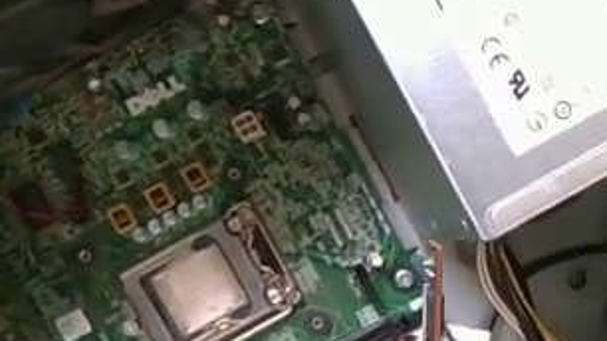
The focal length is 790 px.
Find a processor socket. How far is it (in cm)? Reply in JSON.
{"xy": [217, 286], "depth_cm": 34.3}
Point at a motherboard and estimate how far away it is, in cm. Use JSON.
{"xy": [112, 310], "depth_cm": 34.7}
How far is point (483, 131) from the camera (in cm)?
20.7
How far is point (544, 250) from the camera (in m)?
0.364
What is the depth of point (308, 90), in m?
0.344
